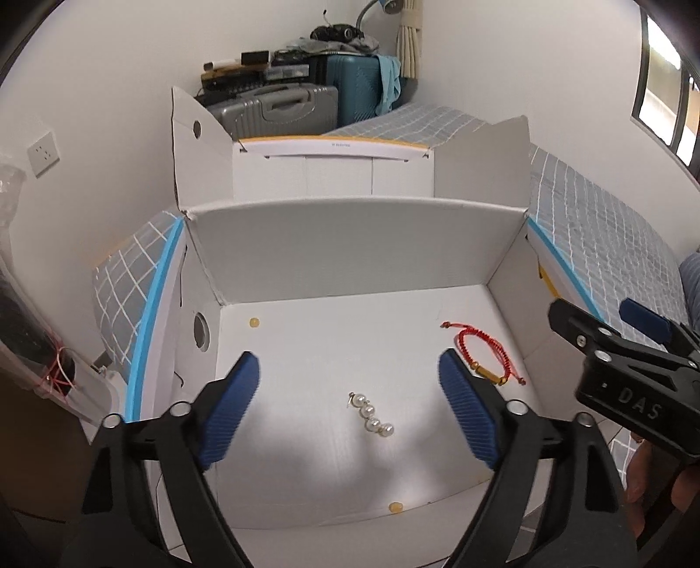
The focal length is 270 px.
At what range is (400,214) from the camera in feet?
0.73

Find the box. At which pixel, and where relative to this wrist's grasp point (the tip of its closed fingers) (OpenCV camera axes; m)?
(350, 244), offset (0.002, -0.073, 0.107)

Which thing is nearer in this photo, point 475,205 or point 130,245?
point 475,205

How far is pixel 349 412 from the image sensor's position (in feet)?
0.70

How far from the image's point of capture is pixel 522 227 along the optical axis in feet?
0.81

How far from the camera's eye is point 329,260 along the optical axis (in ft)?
0.81

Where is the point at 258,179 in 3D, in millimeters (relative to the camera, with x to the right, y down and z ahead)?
(-142, -171, 385)

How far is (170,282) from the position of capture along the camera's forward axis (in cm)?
15.0

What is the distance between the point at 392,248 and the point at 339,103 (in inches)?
31.36

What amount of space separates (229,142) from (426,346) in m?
0.39

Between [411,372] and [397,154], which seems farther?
[397,154]

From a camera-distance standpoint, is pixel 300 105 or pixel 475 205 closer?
pixel 475 205

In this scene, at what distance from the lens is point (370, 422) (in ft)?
0.68

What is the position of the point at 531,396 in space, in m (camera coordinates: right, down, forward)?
(0.201, 0.119, 0.227)

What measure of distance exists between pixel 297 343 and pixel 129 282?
25.5 cm

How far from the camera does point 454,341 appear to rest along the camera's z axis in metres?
0.27

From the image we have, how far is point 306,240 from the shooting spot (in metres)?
0.23

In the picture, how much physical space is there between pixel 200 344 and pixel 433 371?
214 millimetres
